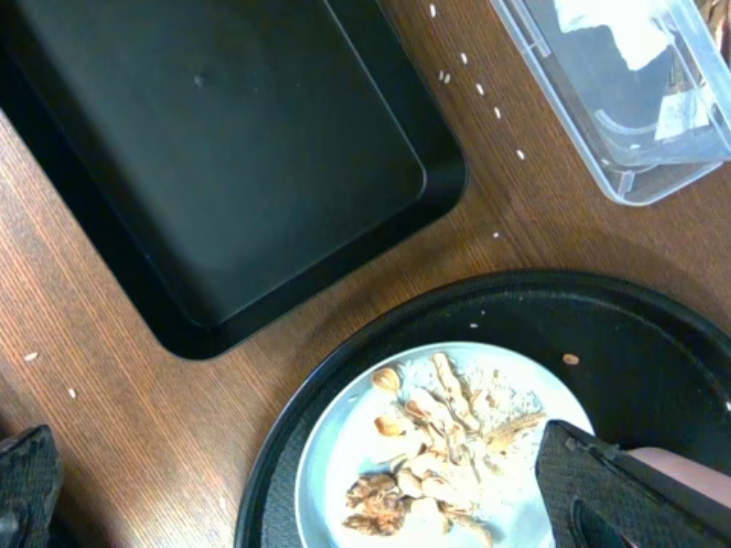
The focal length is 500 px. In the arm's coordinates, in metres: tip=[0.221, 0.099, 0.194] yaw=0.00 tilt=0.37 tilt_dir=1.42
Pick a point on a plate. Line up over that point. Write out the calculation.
Plate: at (337, 455)
Spot straight below the gripper: (282, 306)
Error right in the picture ~ 0.034 m
Error up in the picture ~ -0.094 m
Picture right, in the arm's axes = (cos(yaw), sin(yaw)) = (cos(0.00), sin(0.00)) = (1.000, 0.000)
Picture up, in the arm's axes = (-sin(yaw), cos(yaw)) = (0.000, 1.000)
Move = error right * picture right + error up * picture up = 0.034 * (1.000, 0.000) + (-0.094) * (0.000, 1.000) = (0.034, -0.094) m
New position = tip + move = (0.221, 0.099) + (0.034, -0.094) = (0.255, 0.005) m
Length of the move = sqrt(0.034**2 + (-0.094)**2) = 0.100 m
Lined up before the move (within 0.02 m)? 0.100 >= 0.02, so no
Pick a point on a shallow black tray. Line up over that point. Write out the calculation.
Shallow black tray: at (675, 393)
Spot straight below the gripper: (282, 306)
Error right in the picture ~ 0.254 m
Error up in the picture ~ -0.060 m
Picture right, in the arm's axes = (cos(yaw), sin(yaw)) = (cos(0.00), sin(0.00)) = (1.000, 0.000)
Picture up, in the arm's axes = (-sin(yaw), cos(yaw)) = (0.000, 1.000)
Move = error right * picture right + error up * picture up = 0.254 * (1.000, 0.000) + (-0.060) * (0.000, 1.000) = (0.254, -0.060) m
New position = tip + move = (0.221, 0.099) + (0.254, -0.060) = (0.475, 0.039) m
Length of the move = sqrt(0.254**2 + (-0.060)**2) = 0.261 m
Lined up before the move (within 0.02 m)? 0.261 >= 0.02, so no
